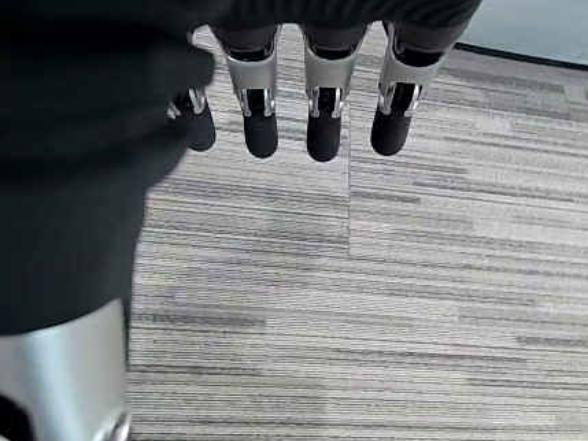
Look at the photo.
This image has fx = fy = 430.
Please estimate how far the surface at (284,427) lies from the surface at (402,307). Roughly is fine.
259 millimetres
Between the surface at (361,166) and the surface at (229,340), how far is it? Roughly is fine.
371 millimetres
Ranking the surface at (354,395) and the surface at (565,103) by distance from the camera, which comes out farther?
the surface at (565,103)
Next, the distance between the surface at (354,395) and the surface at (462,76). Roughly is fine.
645 millimetres
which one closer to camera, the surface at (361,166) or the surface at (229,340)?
the surface at (229,340)
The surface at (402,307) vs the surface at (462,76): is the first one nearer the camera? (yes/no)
yes
